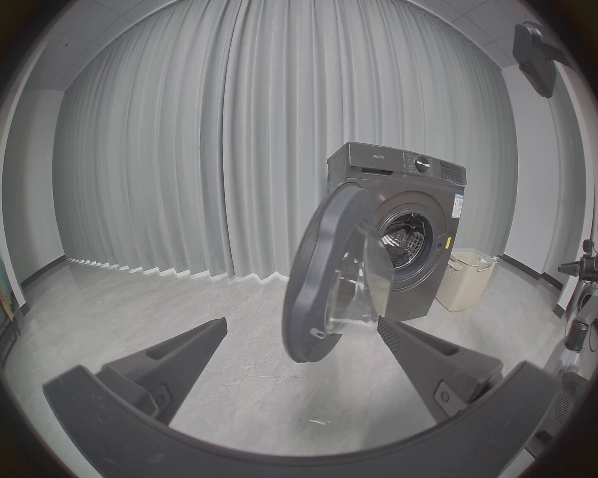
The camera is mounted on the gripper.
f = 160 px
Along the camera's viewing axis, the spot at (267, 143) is 938 mm out.
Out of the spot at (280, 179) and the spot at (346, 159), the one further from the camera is the spot at (280, 179).
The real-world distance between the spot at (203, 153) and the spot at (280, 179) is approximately 543 mm.
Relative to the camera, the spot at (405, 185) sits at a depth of 511 mm.
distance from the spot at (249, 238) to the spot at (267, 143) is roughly 651 mm
